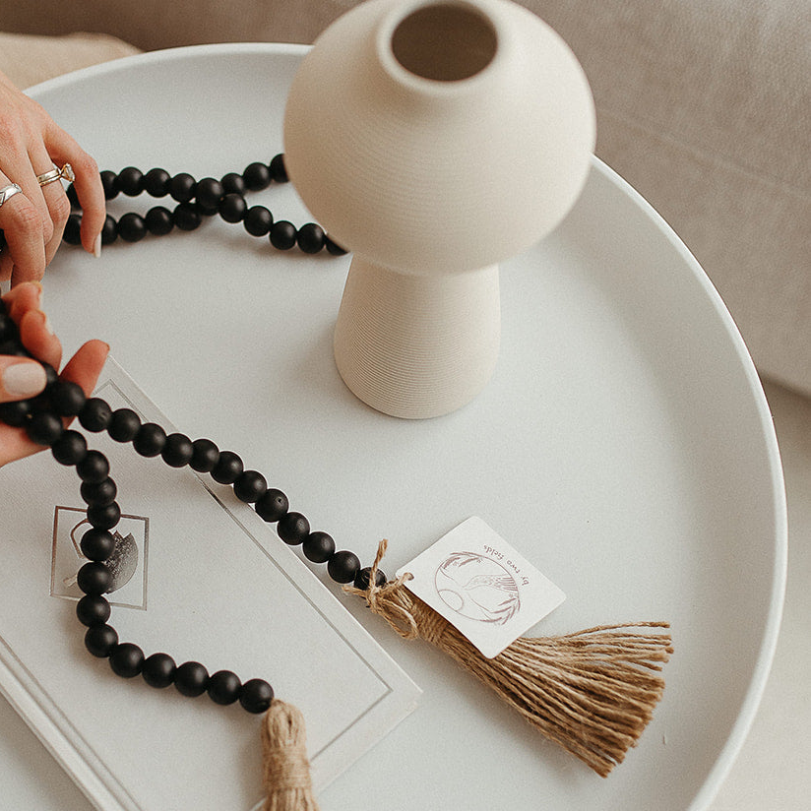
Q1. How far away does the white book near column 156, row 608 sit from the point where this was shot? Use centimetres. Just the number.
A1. 70.0

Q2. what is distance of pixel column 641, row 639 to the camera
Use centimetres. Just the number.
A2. 70.0

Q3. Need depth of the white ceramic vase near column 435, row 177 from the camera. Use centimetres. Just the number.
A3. 55.5

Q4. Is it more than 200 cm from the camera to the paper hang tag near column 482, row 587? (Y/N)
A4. N

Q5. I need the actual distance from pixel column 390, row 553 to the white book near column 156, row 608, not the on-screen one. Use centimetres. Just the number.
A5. 11.8

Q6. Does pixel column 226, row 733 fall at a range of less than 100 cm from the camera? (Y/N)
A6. Y

